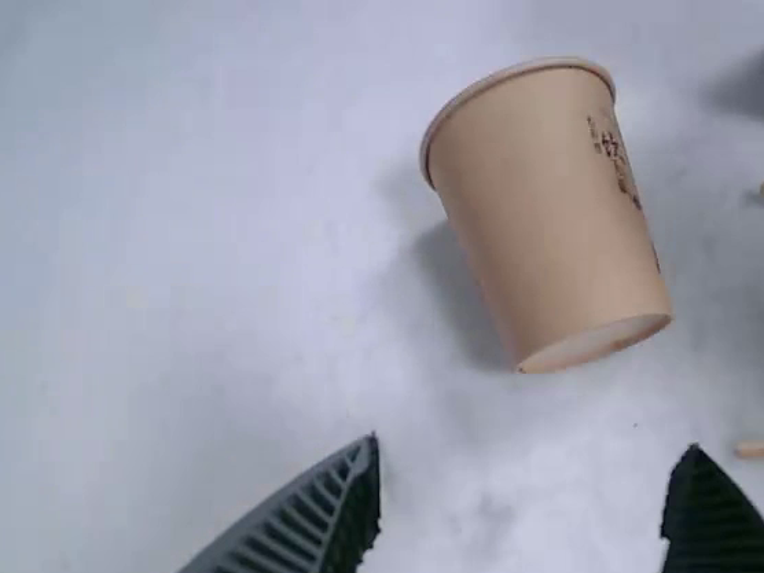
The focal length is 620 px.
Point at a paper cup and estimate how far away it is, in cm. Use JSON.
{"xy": [524, 154], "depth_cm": 16.8}
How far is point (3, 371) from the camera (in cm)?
27.1
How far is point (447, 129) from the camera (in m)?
0.182
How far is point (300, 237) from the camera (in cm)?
25.1
